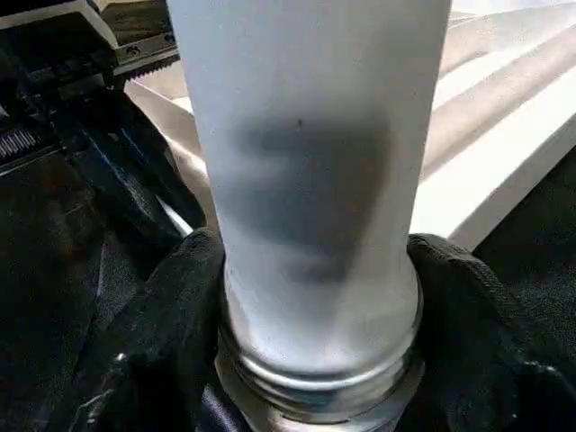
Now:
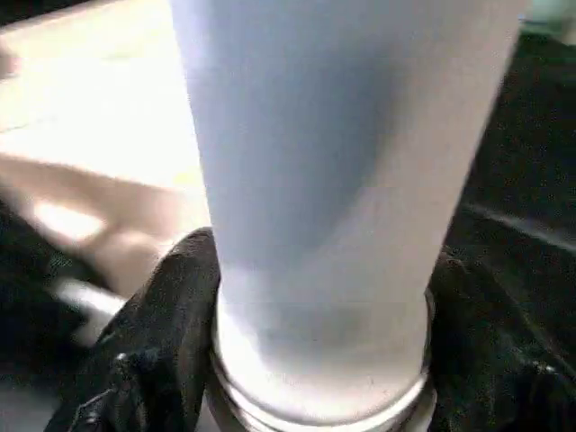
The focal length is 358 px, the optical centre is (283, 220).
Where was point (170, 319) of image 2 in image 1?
on the gripper
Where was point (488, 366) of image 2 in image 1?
on the gripper
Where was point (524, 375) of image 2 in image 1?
on the gripper
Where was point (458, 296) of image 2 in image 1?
on the gripper
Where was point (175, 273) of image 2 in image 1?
on the gripper
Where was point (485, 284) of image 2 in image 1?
on the gripper
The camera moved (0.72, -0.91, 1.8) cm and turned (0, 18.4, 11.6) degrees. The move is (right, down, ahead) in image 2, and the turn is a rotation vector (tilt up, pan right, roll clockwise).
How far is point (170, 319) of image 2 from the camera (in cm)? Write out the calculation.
In image 1: it moves with the camera, so can't triangulate
Estimated depth ≈ 6.6 cm
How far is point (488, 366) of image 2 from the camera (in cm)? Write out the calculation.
In image 1: it moves with the camera, so can't triangulate
Estimated depth ≈ 6.3 cm
